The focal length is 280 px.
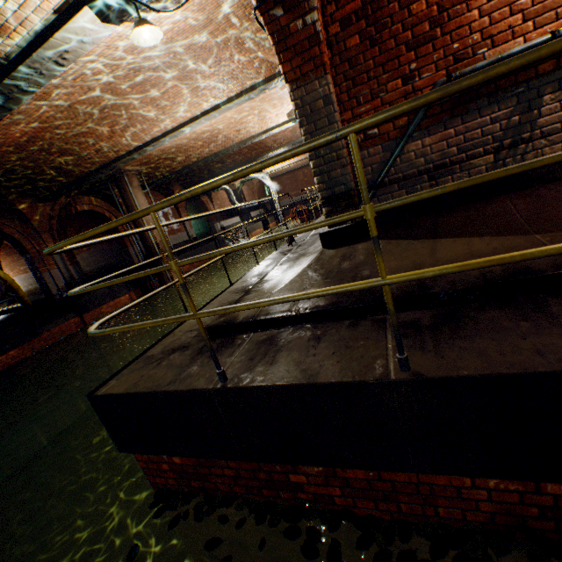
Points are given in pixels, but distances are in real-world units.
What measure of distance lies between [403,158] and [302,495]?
344 cm

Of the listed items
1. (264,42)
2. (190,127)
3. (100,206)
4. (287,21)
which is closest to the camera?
(287,21)

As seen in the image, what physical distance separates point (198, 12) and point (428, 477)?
737cm

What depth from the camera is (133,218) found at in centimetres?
181

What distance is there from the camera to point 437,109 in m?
2.91

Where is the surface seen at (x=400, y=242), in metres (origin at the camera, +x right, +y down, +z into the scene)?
(1.30, -0.41, 3.04)

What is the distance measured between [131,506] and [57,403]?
5406 millimetres

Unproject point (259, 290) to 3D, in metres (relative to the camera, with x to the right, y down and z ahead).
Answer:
(-0.28, 0.12, 3.70)

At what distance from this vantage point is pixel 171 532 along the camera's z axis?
6695mm

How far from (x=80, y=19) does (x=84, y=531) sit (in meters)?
11.2

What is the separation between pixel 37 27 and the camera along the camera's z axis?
13.2 feet

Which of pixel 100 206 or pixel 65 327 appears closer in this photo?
pixel 65 327

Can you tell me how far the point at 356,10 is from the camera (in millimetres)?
2842

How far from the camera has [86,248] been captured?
63.8 feet

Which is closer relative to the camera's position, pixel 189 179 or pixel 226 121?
pixel 226 121

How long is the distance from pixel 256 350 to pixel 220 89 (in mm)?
8249

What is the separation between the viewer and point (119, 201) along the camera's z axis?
16.4 m

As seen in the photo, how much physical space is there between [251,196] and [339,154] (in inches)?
1300

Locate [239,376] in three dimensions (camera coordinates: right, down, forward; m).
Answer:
(-0.31, 0.71, 2.09)

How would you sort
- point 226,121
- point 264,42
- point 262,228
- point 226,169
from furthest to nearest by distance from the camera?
1. point 262,228
2. point 226,169
3. point 226,121
4. point 264,42

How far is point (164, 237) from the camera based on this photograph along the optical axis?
181 cm

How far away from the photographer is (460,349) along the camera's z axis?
162 centimetres

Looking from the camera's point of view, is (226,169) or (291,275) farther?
(226,169)
